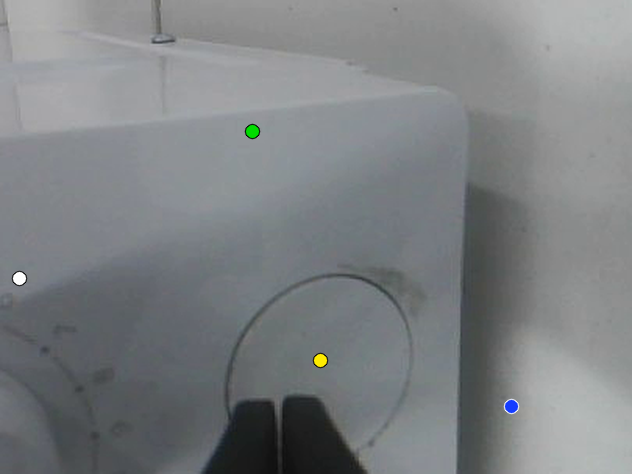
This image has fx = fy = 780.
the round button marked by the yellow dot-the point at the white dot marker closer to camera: The point at the white dot marker
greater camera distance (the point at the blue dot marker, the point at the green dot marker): The point at the blue dot marker
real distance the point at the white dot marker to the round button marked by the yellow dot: 51mm
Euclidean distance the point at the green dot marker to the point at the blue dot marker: 81mm
